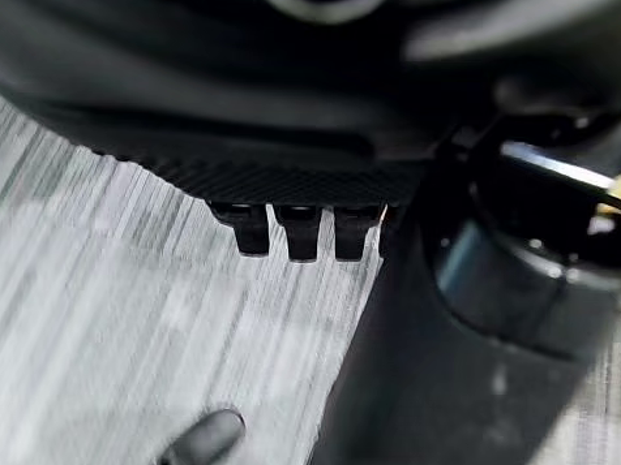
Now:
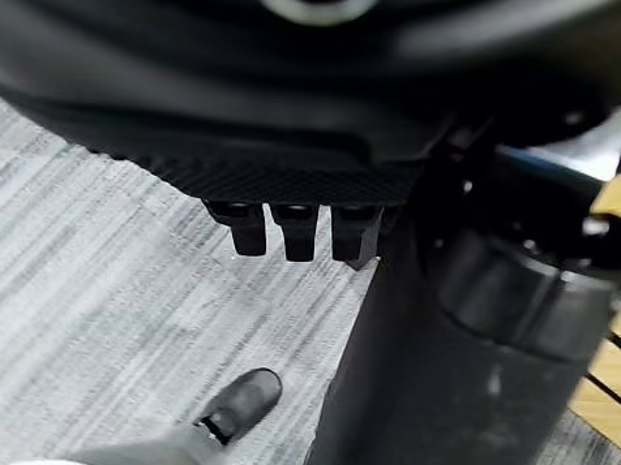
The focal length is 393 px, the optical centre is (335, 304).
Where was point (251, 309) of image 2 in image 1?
[226, 288]
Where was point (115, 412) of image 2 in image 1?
[134, 423]
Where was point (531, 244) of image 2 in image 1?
on the gripper
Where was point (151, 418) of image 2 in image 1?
[171, 416]
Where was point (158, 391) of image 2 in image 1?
[168, 390]
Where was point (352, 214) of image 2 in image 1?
on the gripper
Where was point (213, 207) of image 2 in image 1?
on the gripper
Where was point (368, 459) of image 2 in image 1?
on the gripper
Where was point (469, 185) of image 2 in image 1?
on the gripper
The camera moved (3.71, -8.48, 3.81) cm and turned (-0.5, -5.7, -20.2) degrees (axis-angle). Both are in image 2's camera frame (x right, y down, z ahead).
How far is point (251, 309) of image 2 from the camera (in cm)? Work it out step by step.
Match in image 1: (226, 288)
Lens distortion: small
With the camera's turn undone = (226, 288) rotated by (0.5, 5.7, 20.2) degrees = (279, 256)
Parallax in y = 256 - 309 = -53 px
Pixels from centre = 256 - 304 = -48 px
Depth = (focal length * move down - pixels from centre * move ahead) / parallax = (393 * (-8.48) - (-48) * 3.81) / (-53) = (-3332.64 - (-182.88)) / (-53) = -3149.76 / (-53) = 59.4 cm
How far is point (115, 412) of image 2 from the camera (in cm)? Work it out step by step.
Match in image 1: (134, 423)
Lens distortion: small
With the camera's turn undone = (134, 423) rotated by (0.5, 5.7, 20.2) degrees = (155, 348)
Parallax in y = 348 - 412 = -64 px
Pixels from centre = 348 - 304 = 44 px
Depth = (focal length * move down - pixels from centre * move ahead) / parallax = (393 * (-8.48) - 44 * 3.81) / (-64) = (-3332.64 - 167.64) / (-64) = -3500.28 / (-64) = 54.7 cm
